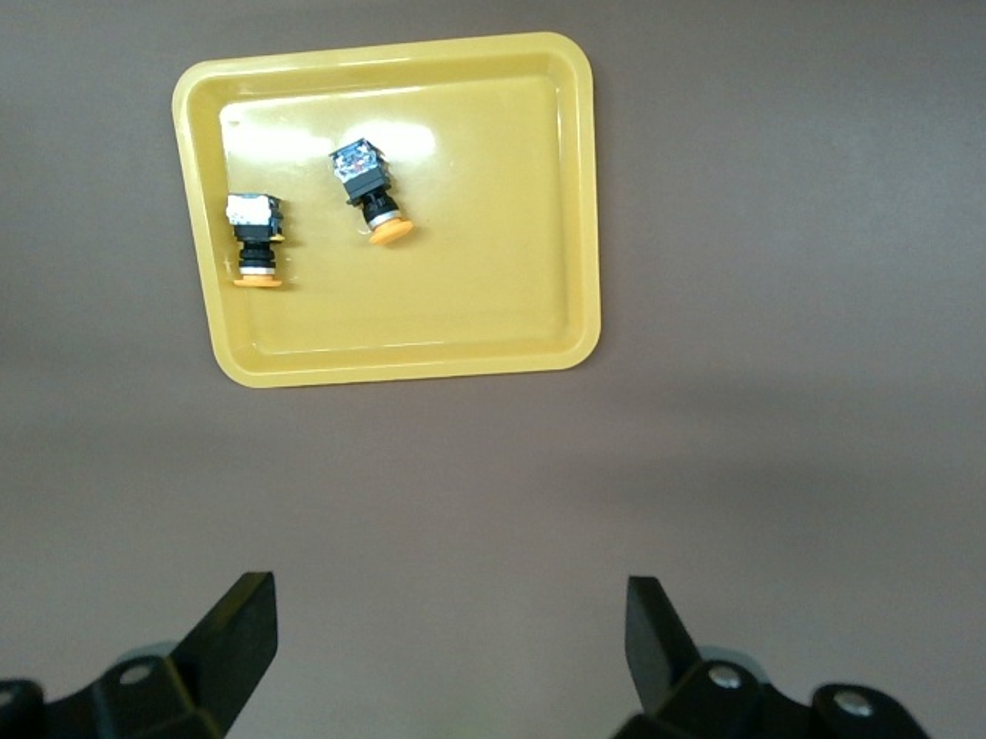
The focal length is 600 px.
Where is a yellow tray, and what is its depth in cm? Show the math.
Location: (464, 260)
Opposite edges: (193, 226), (597, 197)
Size in the image = √((597 - 193)² + (226 - 197)²) = 405 px
Real size ≈ 33.5 cm
Distance = focal length × real size / size in the image = 600 × 33.5 / 405 = 49.6 cm
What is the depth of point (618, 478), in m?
0.558
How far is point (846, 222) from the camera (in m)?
0.503
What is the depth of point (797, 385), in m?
0.534
